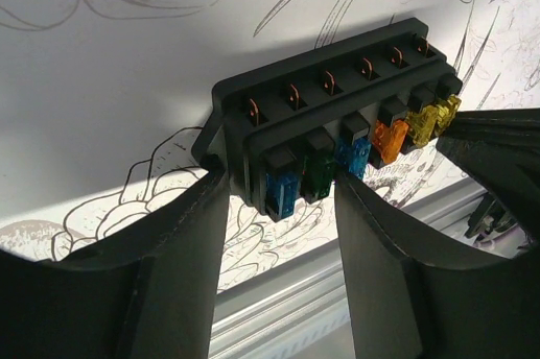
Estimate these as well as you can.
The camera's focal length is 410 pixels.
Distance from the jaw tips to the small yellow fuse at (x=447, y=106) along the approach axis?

~1.0 inches

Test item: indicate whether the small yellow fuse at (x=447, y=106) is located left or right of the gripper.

right

